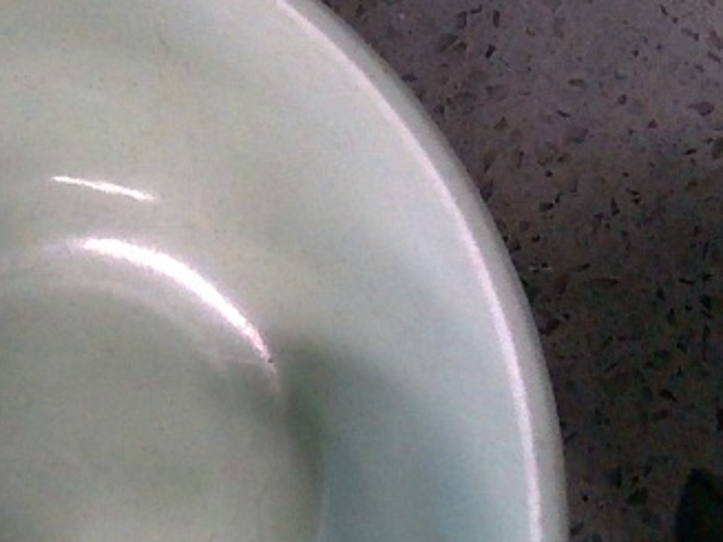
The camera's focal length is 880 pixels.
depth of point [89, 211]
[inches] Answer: Approx. 5.2 inches.
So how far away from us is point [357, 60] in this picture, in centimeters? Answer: Approx. 7.9 centimeters.
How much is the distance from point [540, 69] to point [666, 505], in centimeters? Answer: Approx. 6.6 centimeters.
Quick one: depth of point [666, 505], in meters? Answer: Approx. 0.130 meters.
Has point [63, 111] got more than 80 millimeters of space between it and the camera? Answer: Yes.
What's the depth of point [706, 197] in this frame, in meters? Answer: Approx. 0.135 meters.
